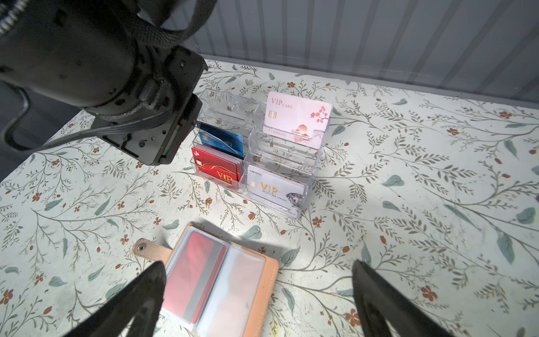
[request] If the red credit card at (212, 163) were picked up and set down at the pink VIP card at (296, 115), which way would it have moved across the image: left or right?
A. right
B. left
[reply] A
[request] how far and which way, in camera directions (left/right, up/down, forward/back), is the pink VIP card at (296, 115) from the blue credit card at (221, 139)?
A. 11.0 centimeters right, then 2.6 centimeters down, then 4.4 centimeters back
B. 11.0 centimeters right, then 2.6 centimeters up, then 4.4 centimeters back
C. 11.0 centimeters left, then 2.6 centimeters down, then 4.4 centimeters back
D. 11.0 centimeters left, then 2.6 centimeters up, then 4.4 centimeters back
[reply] B
